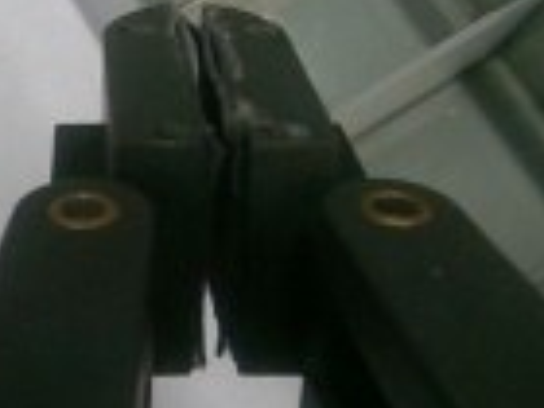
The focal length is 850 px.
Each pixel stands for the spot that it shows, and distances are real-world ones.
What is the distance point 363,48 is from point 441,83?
0.065ft

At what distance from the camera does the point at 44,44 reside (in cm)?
19.6

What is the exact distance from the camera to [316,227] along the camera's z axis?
0.256ft

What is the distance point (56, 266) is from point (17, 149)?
0.132m

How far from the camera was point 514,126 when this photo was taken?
0.202 m

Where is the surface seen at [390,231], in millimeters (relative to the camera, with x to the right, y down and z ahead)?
(10, 2, 75)

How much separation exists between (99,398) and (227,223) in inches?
1.25

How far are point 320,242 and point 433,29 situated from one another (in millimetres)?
139

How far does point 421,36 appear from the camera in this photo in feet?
0.670

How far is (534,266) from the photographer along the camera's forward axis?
0.197m

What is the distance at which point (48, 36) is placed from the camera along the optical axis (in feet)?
0.644

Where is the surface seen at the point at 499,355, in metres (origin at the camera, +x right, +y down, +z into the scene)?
(0.015, 0.010, 0.063)

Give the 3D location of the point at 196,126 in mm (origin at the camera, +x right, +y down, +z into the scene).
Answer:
(-8, -8, 84)

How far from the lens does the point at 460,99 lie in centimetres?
20.2

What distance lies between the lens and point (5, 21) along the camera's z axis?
196mm

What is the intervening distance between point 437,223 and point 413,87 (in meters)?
0.108

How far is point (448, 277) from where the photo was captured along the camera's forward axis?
7.0 cm

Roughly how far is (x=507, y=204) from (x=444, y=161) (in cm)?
1.6
